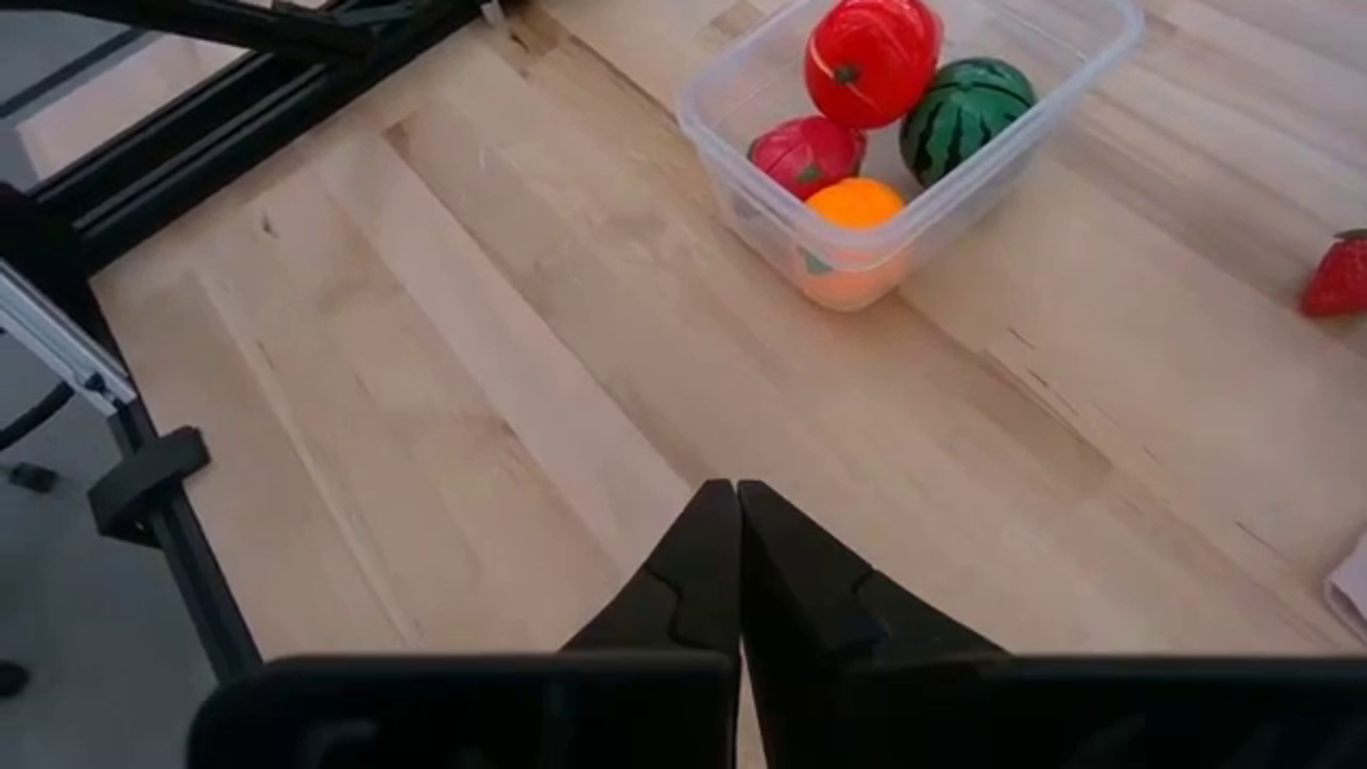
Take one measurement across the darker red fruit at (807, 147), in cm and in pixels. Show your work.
Actual span ≈ 3.7 cm
Edge pixels: (794, 119), (826, 187)
Span in the image = √((826 - 794)² + (187 - 119)²) = 75 px
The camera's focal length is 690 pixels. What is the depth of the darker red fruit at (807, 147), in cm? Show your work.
Depth = focal length × actual span / span in the image = 690 × 3.7 / 75 = 34.0 cm
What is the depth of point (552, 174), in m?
0.405
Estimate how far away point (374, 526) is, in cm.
32.9
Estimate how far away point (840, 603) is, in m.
0.067
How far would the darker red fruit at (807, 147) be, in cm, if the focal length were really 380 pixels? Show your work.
Depth = focal length × actual span / span in the image = 380 × 3.7 / 75 = 18.7 cm
